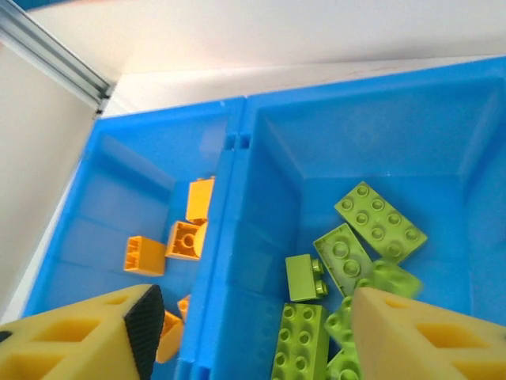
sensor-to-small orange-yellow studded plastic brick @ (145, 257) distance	29.4 cm.
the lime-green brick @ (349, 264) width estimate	3.2 cm.
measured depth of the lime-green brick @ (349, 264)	23.7 cm.
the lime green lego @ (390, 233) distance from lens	22.8 cm.
